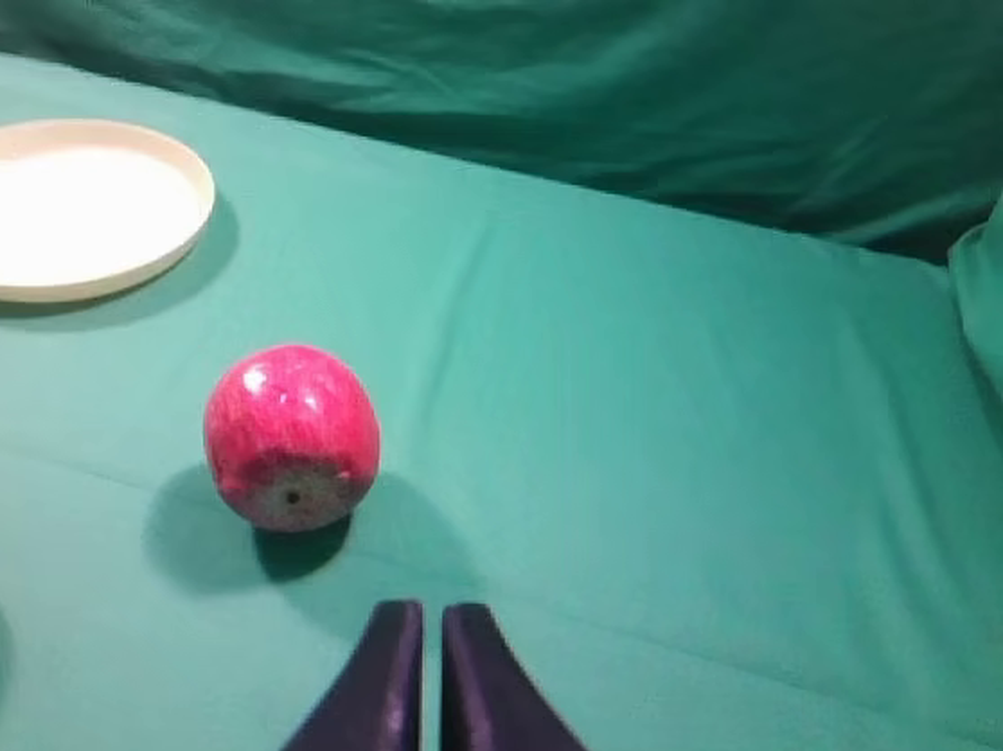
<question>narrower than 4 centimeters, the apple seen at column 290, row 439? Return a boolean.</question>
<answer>false</answer>
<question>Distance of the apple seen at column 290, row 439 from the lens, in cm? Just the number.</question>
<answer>35.9</answer>
